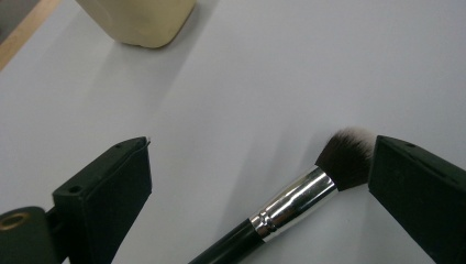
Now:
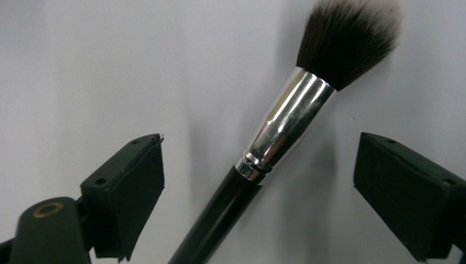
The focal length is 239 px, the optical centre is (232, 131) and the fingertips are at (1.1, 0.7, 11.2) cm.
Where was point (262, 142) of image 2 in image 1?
[275, 206]
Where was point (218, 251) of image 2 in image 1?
out of view
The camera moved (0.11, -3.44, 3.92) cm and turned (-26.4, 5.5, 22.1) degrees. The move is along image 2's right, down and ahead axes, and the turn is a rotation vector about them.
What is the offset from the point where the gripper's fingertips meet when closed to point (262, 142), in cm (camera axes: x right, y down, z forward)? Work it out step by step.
Match in image 1: (275, 206)
Lens distortion: small
Corrected for the turn = (275, 206) rotated by (26.4, -5.5, -22.1) degrees = (254, 79)
Parallax in y = 79 - 142 = -63 px
Pixels from centre = 79 - 131 = -52 px
Depth = (focal length * move down - pixels from centre * move ahead) / parallax = (239 * (-3.44) - (-52) * 3.92) / (-63) = (-822.16 - (-203.84)) / (-63) = -618.32 / (-63) = 9.8 cm
Right of the camera = (x - centre x) * depth / focal length = (262 - 232) * 9.8 / 239 = 1.2 cm
Down from the camera = (y - centre y) * depth / focal length = (142 - 131) * 9.8 / 239 = 0.5 cm
From the fingertips = (right, down, depth) - fingertips = (1.2, 0.5, 9.8) - (1.1, 0.7, 11.2) = (0.1, -0.2, -1.4) cm
Between the fingers? yes
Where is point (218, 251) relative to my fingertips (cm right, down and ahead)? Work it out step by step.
Match in image 1: out of view, so can't triangulate
Estimated depth: about 13.0 cm
Right of the camera = (x - centre x) * depth / focal length = (218 - 232) * 13.0 / 239 = -0.8 cm
Down from the camera = (y - centre y) * depth / focal length = (251 - 131) * 13.0 / 239 = 6.5 cm
From the fingertips = (right, down, depth) - fingertips = (-0.8, 6.5, 13.0) - (1.1, 0.7, 11.2) = (-1.9, 5.8, 1.8) cm
Between the fingers? no
